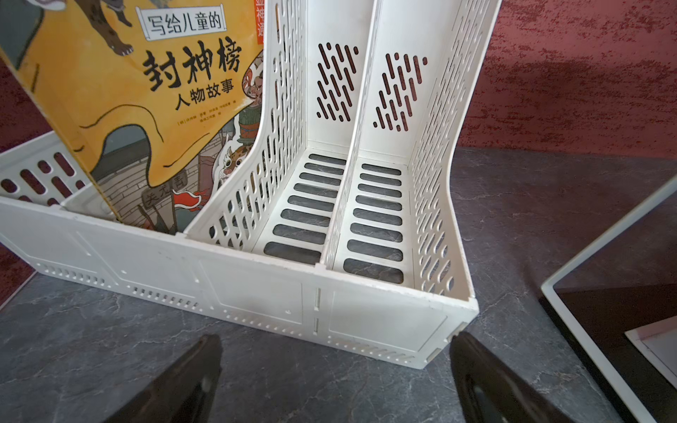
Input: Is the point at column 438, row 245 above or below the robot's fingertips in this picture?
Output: above
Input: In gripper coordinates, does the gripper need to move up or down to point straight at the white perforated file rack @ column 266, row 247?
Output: down
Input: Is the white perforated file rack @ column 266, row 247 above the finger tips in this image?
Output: yes
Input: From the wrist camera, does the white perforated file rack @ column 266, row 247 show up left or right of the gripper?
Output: left
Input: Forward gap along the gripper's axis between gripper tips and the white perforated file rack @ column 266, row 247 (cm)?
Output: 13.5
